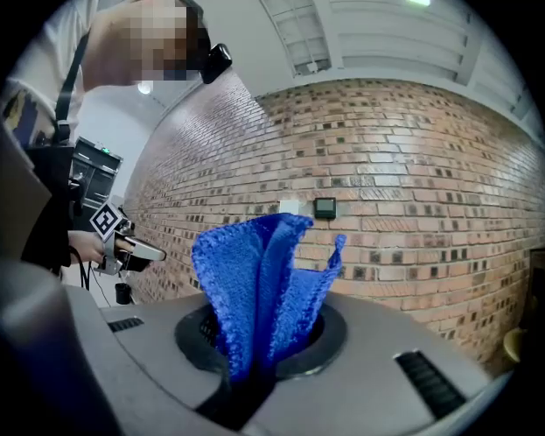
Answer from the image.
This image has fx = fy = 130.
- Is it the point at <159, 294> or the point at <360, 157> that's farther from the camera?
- The point at <159, 294>
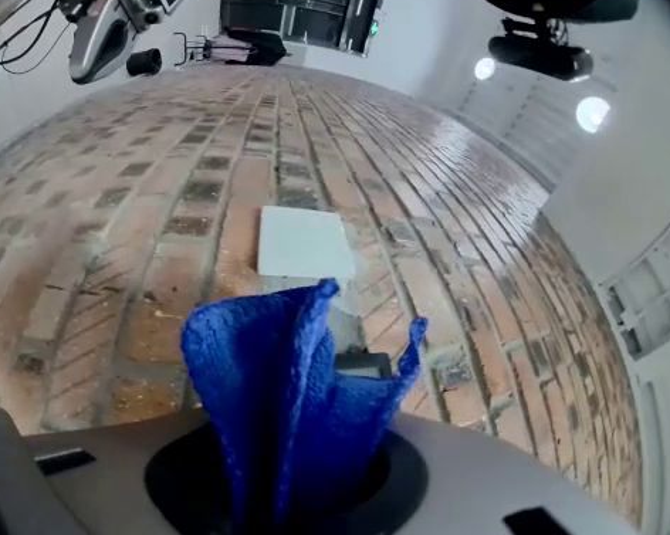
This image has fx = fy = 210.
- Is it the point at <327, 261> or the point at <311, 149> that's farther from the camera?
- The point at <311, 149>
